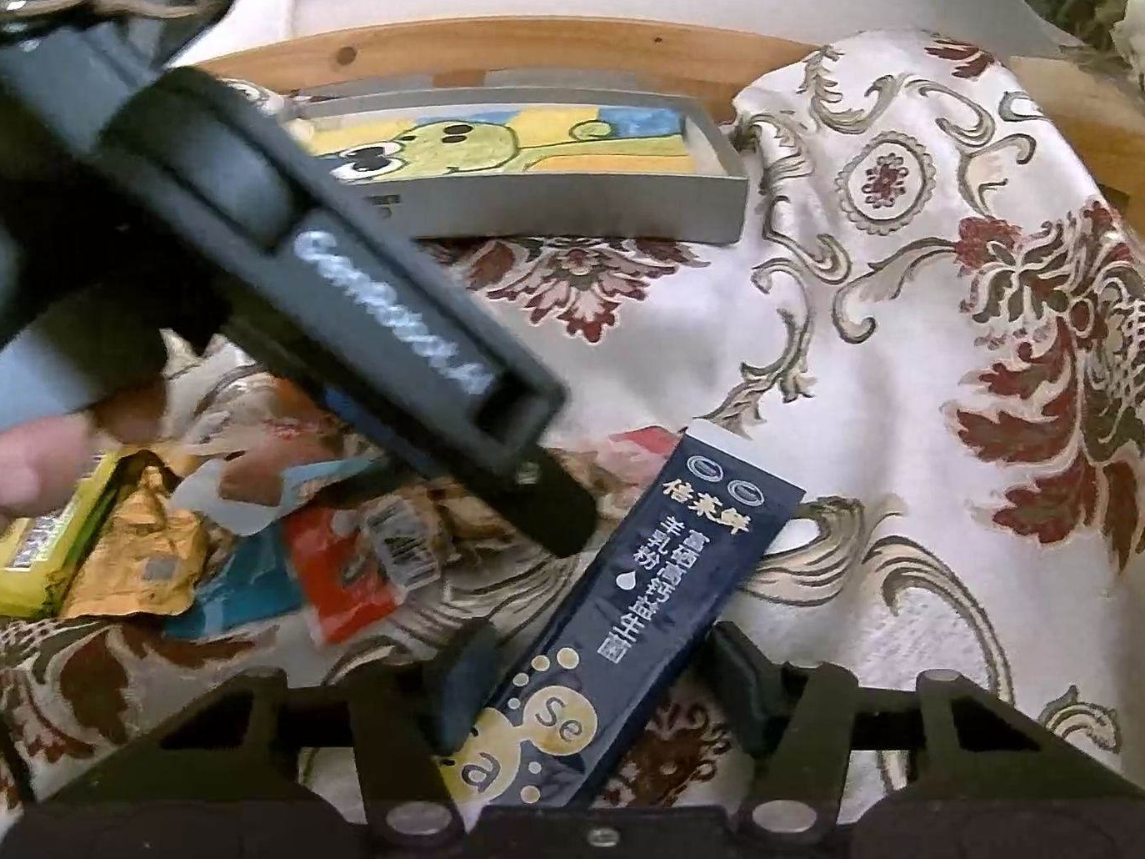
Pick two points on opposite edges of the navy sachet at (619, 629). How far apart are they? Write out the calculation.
Physical size ≈ 2.9 cm
Edge pixels: (570, 594), (677, 671)
Size in the image = √((677 − 570)² + (671 − 594)²) = 132 px
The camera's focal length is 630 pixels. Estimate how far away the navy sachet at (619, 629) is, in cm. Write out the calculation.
Depth = focal length × physical size / size in the image = 630 × 2.9 / 132 = 13.8 cm
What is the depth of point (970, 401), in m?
0.20
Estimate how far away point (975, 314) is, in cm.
21.2
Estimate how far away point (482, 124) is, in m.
0.44
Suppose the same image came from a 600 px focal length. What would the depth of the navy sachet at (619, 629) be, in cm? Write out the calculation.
Depth = focal length × physical size / size in the image = 600 × 2.9 / 132 = 13.2 cm
